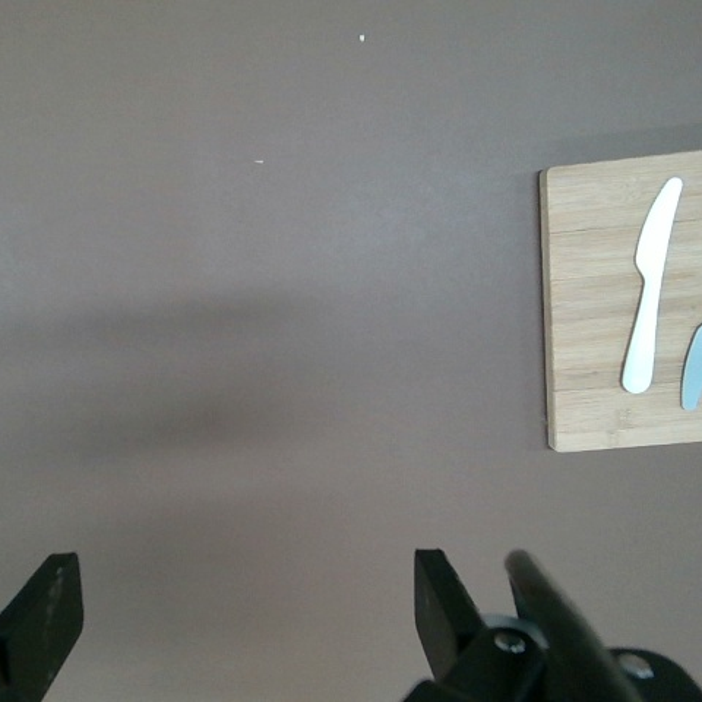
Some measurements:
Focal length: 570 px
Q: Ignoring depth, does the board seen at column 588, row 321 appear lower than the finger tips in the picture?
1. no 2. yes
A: 1
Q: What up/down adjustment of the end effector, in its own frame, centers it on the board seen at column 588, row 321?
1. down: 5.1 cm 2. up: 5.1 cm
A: 2
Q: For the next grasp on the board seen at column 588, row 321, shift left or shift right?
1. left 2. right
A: 2
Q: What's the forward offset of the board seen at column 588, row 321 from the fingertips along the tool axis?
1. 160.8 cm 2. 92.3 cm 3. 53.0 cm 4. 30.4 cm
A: 4
